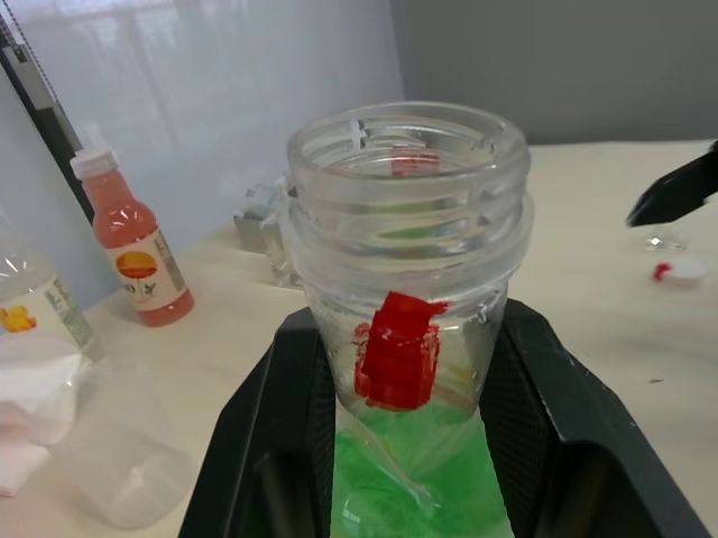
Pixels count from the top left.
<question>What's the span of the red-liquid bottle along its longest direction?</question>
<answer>Around 20.3 cm</answer>
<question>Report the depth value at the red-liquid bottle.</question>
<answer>Around 46.1 cm</answer>
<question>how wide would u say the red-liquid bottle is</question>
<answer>Around 5.8 cm</answer>
